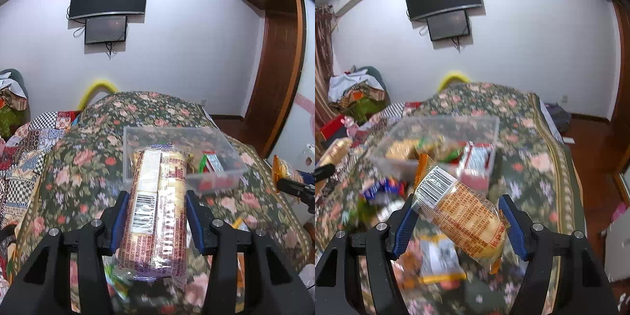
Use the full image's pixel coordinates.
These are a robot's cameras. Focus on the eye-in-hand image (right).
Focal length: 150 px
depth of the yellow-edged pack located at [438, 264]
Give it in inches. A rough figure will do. The depth is 6in.
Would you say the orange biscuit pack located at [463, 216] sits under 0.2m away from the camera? yes
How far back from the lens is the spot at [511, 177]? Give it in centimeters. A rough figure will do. The spot at [511, 177] sits about 28cm away.
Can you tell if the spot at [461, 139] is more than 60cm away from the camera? no
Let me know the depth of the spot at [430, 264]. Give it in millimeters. 156mm or so.
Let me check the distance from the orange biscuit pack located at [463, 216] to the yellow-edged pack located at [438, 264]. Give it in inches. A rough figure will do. About 5in.
